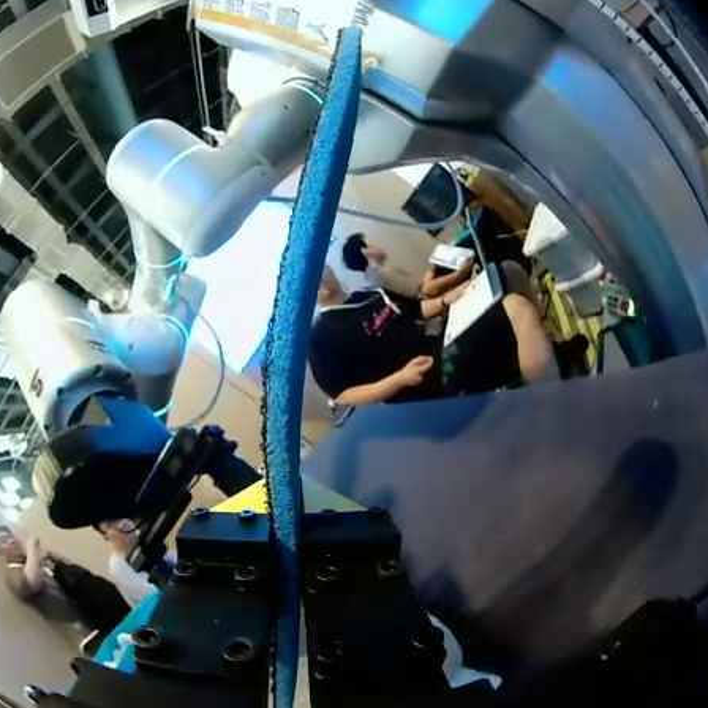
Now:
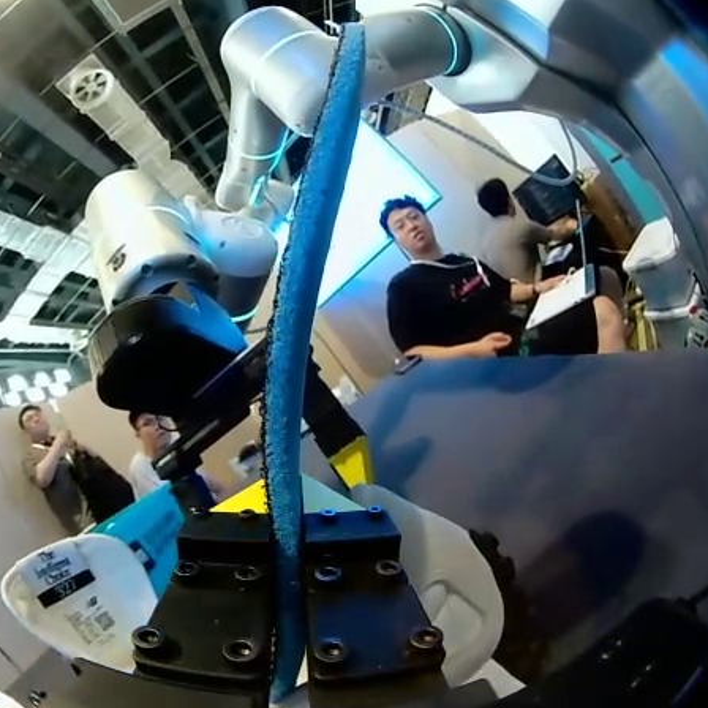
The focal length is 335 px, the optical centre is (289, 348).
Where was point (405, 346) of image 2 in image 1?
[335, 393]
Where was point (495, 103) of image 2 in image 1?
[376, 166]
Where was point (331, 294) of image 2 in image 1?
[249, 358]
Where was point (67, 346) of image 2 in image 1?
[8, 453]
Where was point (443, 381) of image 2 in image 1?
[382, 429]
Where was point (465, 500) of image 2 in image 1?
[425, 548]
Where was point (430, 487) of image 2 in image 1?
hidden
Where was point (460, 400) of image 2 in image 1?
[399, 451]
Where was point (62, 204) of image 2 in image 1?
out of view
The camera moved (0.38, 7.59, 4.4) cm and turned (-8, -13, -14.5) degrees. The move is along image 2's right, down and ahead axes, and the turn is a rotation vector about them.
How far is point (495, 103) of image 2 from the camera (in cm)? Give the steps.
Same point in image 1: (376, 166)
Lens distortion: too large to triangulate
Estimated depth ≈ 32.4 cm
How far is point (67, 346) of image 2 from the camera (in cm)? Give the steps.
Same point in image 1: (8, 453)
Lens distortion: too large to triangulate
Estimated depth ≈ 615.5 cm
